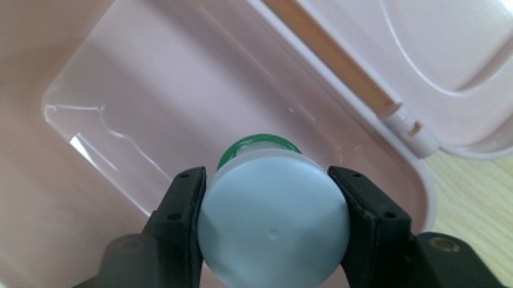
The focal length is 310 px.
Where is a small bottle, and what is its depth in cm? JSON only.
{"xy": [274, 218], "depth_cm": 8.2}
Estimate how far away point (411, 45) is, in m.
0.128
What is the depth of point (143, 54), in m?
0.233
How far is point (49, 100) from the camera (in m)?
0.244
